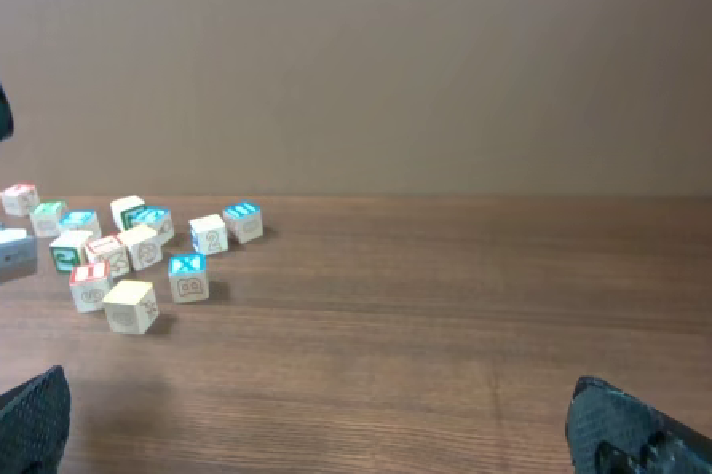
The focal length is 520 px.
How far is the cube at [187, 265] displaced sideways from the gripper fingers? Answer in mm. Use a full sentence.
The lateral shift required before the jaws line up with the cube at [187, 265] is 114mm left.
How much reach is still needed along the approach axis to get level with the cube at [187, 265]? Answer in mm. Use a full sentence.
The axial distance from the jaws to the cube at [187, 265] is 309mm.
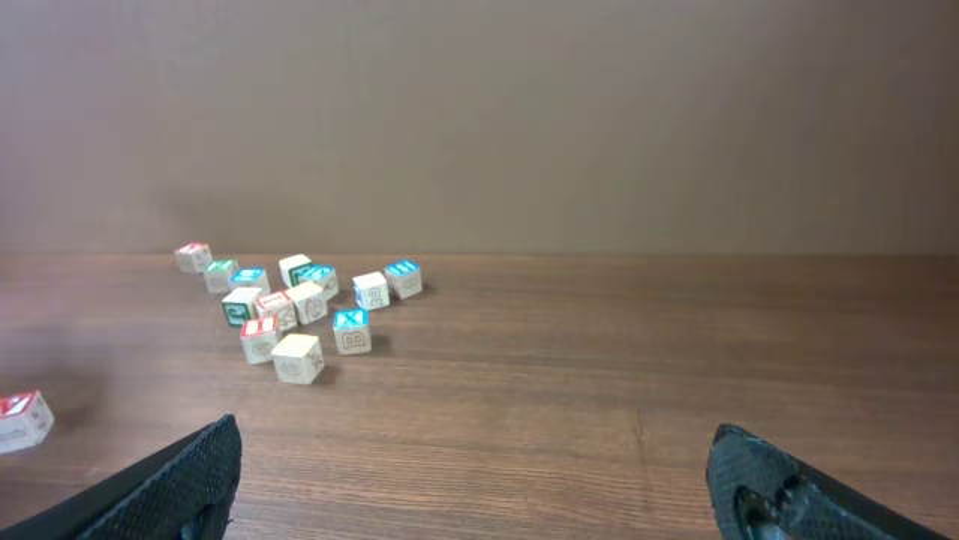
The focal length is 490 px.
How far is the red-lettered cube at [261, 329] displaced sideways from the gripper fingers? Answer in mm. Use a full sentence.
The lateral shift required before the jaws line up with the red-lettered cube at [261, 329] is 196mm left.
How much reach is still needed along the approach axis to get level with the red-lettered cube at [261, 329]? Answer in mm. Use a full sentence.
The axial distance from the jaws to the red-lettered cube at [261, 329] is 304mm.
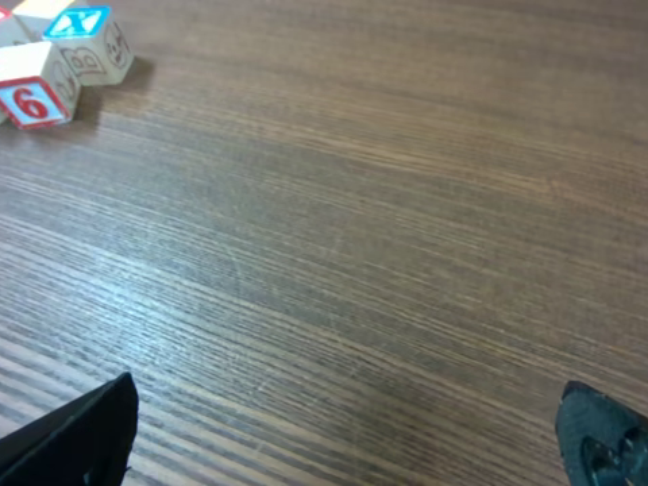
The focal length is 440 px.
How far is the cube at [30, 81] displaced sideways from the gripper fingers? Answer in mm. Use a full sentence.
The lateral shift required before the jaws line up with the cube at [30, 81] is 157mm left.
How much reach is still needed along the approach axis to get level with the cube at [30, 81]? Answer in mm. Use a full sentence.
The axial distance from the jaws to the cube at [30, 81] is 152mm.
